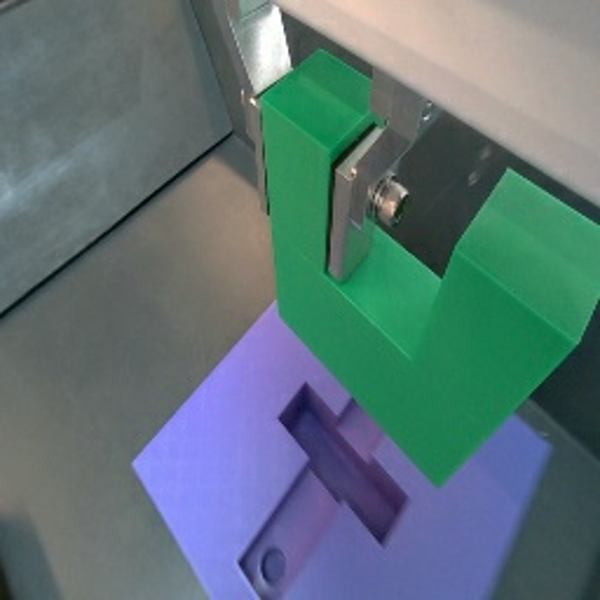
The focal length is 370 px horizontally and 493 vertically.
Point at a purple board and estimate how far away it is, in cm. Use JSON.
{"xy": [273, 481], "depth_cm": 27.4}
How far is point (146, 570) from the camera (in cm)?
29.7
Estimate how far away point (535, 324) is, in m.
0.087
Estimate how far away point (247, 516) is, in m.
0.264
